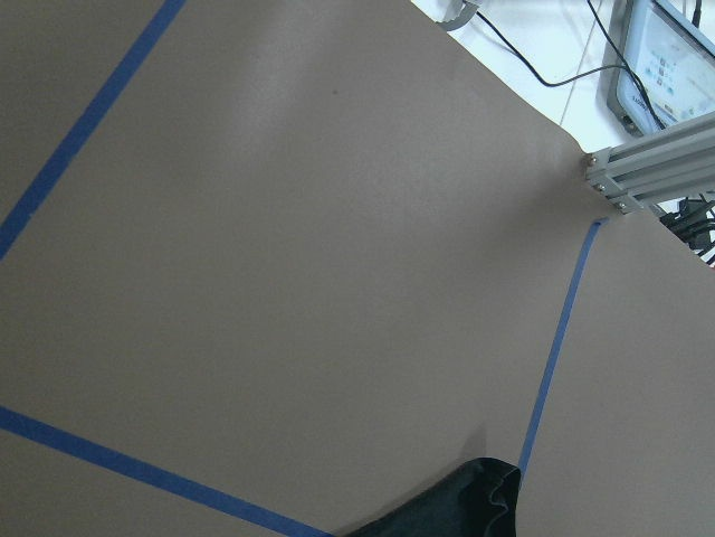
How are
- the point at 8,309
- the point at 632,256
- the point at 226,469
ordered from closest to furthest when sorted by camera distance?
the point at 8,309 < the point at 226,469 < the point at 632,256

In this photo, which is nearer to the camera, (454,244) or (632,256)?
(454,244)

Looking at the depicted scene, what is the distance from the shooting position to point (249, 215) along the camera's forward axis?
34.7 cm

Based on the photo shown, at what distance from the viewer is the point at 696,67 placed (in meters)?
0.763

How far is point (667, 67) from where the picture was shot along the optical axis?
729 mm

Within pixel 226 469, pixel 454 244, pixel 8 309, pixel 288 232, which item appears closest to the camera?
pixel 8 309

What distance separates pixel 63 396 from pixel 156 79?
0.198 m

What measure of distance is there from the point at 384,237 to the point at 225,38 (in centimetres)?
17.7

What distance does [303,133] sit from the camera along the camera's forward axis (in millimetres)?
373

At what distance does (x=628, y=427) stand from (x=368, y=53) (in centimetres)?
41.2

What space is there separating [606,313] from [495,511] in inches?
8.57

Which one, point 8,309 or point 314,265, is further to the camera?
point 314,265

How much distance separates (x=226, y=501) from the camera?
31.7 cm

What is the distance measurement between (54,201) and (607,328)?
466 millimetres

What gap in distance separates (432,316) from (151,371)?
0.207m

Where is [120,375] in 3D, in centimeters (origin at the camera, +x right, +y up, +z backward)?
(-13.7, -6.0, -30.0)

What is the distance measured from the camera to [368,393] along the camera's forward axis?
36.8 cm

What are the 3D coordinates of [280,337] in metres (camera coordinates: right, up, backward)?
(-0.051, -0.044, -0.346)

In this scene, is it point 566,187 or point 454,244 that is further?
point 566,187

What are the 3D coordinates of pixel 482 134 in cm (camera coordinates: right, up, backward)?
(10.8, 11.9, -45.1)

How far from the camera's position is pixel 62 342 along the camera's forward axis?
0.288m

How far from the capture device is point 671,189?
465mm

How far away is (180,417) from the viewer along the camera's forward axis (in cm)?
31.2
